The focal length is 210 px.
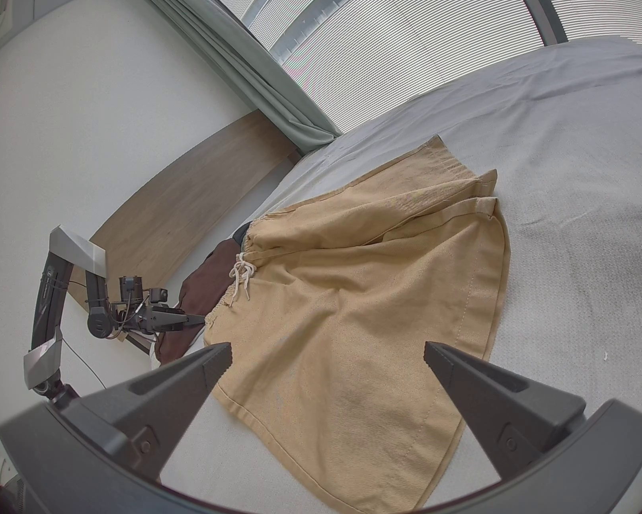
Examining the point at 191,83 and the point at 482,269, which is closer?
the point at 482,269

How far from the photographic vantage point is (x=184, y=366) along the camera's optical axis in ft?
0.21

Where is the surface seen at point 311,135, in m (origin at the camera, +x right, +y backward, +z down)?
(-0.064, -1.131, -0.735)

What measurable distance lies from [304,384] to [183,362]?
133 mm

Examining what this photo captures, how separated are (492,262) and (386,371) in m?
0.11

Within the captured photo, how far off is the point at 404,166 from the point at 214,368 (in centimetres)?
36.1

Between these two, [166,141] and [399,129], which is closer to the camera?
[399,129]

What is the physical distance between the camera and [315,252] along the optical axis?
0.28 meters

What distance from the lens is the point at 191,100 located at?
0.90 meters

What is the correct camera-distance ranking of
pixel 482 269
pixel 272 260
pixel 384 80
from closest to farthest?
pixel 482 269 → pixel 272 260 → pixel 384 80

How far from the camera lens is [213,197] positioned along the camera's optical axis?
3.194ft

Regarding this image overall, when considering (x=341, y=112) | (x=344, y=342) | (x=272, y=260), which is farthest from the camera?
(x=341, y=112)

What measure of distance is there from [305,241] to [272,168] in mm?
1099

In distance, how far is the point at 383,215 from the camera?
0.20 meters

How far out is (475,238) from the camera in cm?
13.1

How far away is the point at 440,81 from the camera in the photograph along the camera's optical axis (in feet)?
2.33

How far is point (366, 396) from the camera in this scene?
0.13m

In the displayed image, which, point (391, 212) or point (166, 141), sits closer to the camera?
point (391, 212)

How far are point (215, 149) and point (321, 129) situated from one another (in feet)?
2.08

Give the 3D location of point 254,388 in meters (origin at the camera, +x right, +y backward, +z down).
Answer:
(-0.069, -0.192, 0.138)

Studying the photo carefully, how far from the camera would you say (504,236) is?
4.47 inches

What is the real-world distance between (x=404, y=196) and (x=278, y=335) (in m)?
0.19

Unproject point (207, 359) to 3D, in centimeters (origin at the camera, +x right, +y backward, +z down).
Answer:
(-4.7, -7.6, 4.3)
